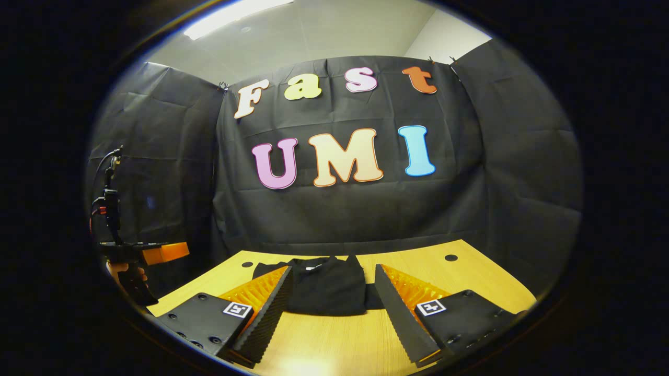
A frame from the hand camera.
From the lens, the point at (x=409, y=226) is about 33 inches away.
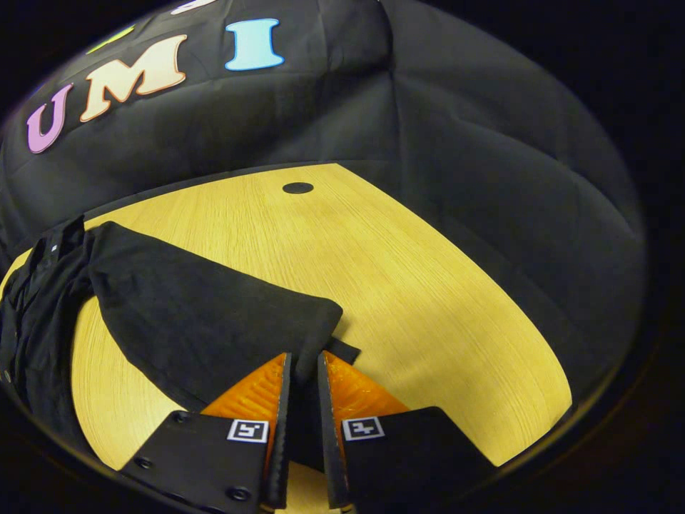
From the lens, the point at (x=277, y=276) is about 8 inches away.
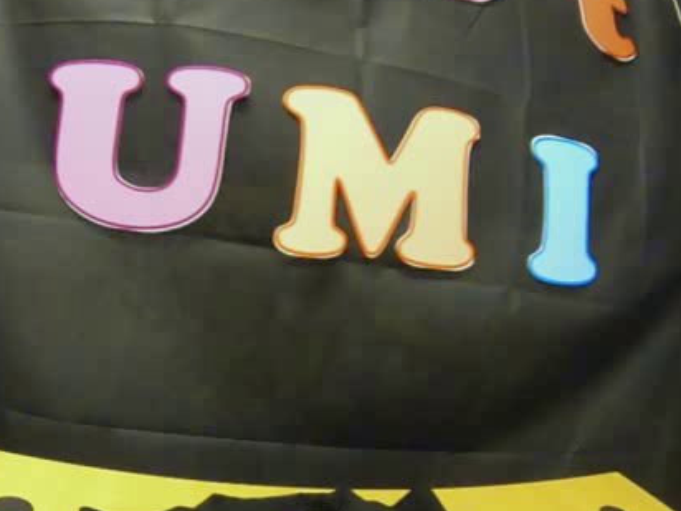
From the lens, the point at (x=242, y=167) is about 29 inches away.
